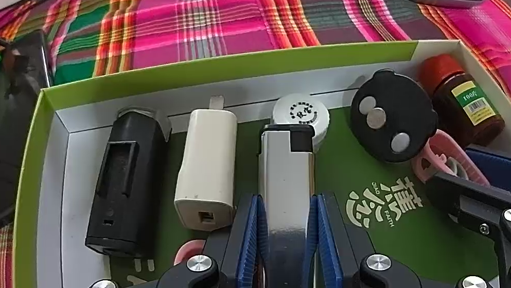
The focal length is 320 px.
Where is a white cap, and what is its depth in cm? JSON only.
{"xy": [300, 112], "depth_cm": 14.5}
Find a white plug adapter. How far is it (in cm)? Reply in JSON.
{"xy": [205, 172], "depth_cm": 10.6}
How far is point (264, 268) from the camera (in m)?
0.107
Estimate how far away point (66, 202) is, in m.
0.122
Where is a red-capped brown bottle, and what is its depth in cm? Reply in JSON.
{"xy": [464, 99], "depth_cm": 15.2}
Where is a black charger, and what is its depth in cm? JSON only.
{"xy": [126, 176], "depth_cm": 11.0}
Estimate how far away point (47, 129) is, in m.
0.119
